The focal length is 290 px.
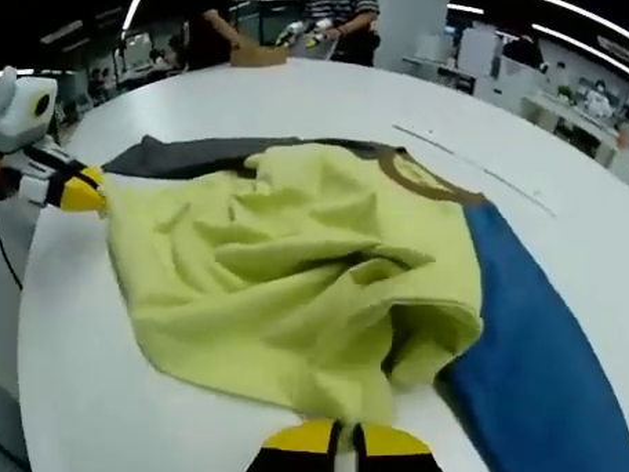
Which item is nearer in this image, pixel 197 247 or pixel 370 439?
pixel 370 439

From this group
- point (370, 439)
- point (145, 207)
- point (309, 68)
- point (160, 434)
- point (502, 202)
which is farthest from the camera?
point (309, 68)

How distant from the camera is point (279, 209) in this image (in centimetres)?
22.8

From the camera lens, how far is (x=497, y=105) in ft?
5.718

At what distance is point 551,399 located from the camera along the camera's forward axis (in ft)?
0.376

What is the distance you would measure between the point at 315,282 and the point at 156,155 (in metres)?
0.367

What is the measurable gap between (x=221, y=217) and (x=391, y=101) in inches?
21.31

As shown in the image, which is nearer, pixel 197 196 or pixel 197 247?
pixel 197 247

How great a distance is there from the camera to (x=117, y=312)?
0.176 metres

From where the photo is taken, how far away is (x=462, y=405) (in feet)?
0.403

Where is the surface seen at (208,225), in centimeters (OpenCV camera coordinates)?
(-7.9, -1.0, 21.1)

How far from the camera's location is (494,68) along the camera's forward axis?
1704mm

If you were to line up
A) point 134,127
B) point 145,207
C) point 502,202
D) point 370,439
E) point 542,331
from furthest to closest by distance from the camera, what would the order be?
point 134,127 > point 502,202 > point 145,207 > point 542,331 > point 370,439

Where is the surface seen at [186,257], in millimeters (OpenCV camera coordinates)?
(-90, 12, 193)

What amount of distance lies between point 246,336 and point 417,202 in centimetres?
19.6

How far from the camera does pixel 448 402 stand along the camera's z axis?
127mm

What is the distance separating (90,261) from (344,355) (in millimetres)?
250

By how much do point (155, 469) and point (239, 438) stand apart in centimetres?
5.4

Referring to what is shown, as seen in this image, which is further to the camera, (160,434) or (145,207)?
(145,207)

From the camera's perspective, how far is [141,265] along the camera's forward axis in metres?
0.184

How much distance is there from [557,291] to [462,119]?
493 mm

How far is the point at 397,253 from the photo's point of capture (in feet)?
0.513

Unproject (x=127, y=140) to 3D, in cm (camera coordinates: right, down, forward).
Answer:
(-38.2, -21.2, 49.1)
